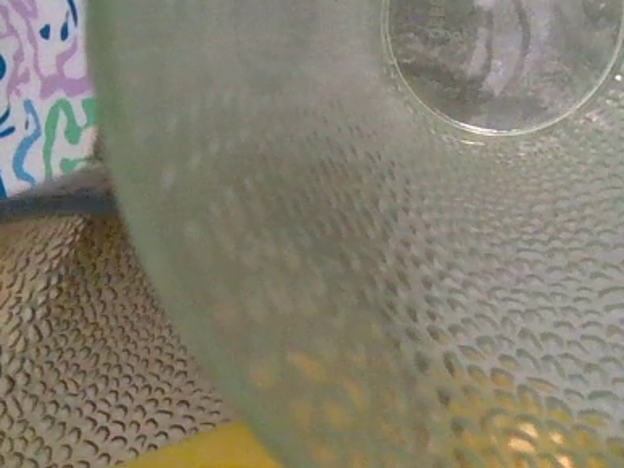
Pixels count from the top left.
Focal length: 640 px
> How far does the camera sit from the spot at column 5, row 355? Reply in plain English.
From where the picture was taken, the spot at column 5, row 355 is about 117 millimetres away.
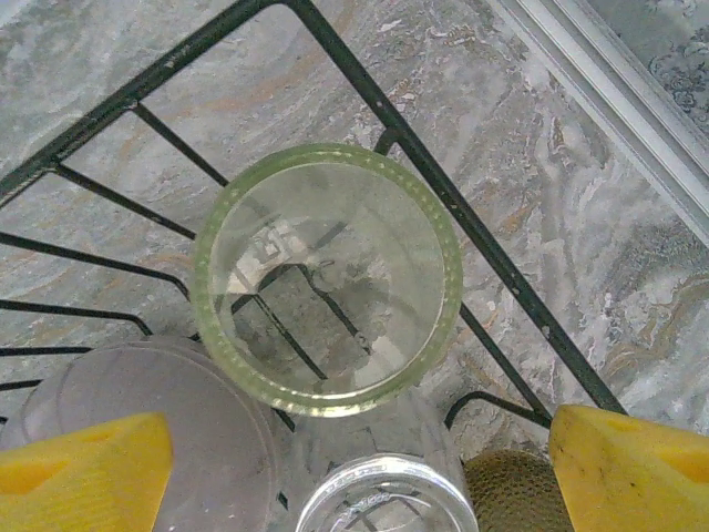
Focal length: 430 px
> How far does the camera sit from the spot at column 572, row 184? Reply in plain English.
From where the picture was taken, the spot at column 572, row 184 is about 230 millimetres away.
